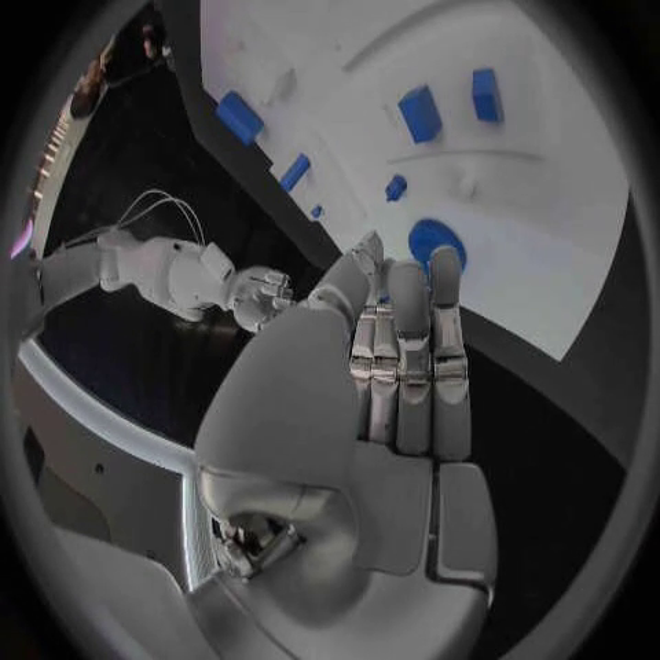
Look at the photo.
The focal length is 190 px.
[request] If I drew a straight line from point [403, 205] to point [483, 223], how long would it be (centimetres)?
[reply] 7.6 cm
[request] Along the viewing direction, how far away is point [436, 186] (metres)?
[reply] 0.111 m
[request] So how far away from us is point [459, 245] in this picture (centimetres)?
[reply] 13.4 cm
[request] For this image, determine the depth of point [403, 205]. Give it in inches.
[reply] 6.2 in
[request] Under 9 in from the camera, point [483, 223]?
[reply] Yes
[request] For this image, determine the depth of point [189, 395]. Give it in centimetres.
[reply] 107.8 cm
